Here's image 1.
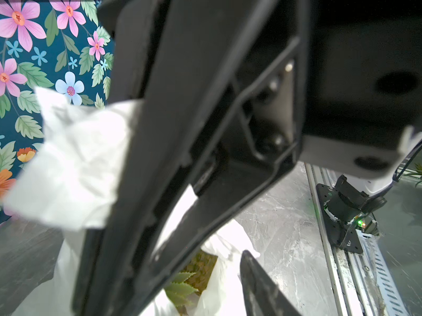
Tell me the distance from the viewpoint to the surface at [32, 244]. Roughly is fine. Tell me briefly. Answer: Its depth is about 337 mm.
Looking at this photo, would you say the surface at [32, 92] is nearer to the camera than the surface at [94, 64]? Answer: yes
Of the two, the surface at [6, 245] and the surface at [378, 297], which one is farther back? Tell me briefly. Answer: The surface at [378, 297] is further away.
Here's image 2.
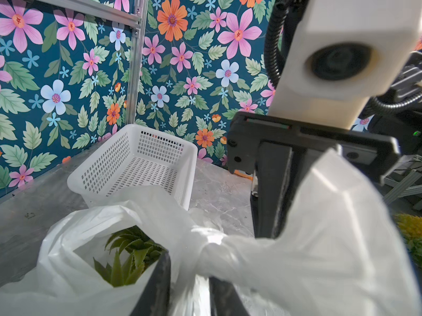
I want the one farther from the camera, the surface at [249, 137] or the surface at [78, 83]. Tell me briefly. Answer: The surface at [78, 83] is the more distant one.
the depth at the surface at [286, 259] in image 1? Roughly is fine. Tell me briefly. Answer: 431 mm from the camera.
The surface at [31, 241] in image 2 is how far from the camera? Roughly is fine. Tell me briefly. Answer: Somewhere near 325 mm.
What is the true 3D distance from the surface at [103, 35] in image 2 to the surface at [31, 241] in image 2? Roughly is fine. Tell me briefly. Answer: My estimate is 553 mm.
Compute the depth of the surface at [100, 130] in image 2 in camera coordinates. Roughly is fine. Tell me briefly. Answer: Its depth is about 645 mm.
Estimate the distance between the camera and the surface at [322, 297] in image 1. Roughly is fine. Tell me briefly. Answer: Maybe 389 mm.
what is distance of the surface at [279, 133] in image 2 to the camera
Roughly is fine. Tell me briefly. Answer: Roughly 127 mm from the viewpoint.
